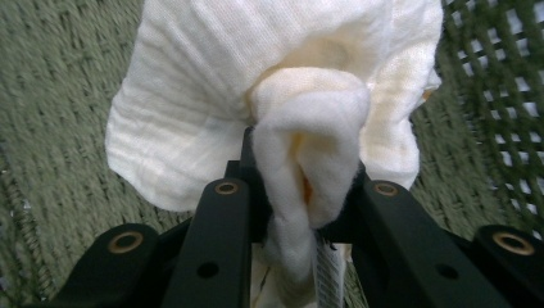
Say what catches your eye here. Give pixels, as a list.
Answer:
- cloth [308, 159]

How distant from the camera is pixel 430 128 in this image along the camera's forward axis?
15.2 centimetres

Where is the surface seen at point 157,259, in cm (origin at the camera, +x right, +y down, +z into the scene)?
(-2.5, 2.3, 6.0)

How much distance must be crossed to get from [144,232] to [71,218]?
120 mm

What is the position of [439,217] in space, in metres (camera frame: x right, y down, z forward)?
(0.092, 0.035, 0.153)

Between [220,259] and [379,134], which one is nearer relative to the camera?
[220,259]

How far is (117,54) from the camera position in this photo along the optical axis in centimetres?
15.0

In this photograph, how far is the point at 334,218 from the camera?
0.085 meters

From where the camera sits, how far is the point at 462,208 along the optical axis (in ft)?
0.502

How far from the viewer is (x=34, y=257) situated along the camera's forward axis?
5.79 inches

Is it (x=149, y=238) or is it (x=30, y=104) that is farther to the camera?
(x=30, y=104)

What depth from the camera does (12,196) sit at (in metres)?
0.147

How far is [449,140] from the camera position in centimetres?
15.2

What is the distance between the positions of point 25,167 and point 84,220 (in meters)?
0.042

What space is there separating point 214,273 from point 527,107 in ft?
0.492

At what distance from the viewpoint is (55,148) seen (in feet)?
0.490

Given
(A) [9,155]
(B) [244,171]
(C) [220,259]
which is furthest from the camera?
(A) [9,155]

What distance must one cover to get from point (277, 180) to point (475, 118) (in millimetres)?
134
